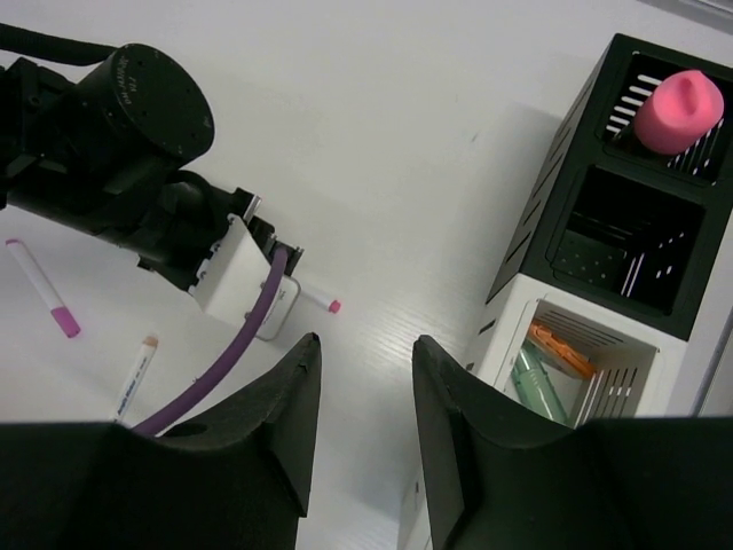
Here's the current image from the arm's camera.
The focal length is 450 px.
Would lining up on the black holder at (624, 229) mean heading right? yes
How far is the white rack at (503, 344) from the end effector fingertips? about 148 millimetres
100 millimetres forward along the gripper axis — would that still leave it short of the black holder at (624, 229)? yes
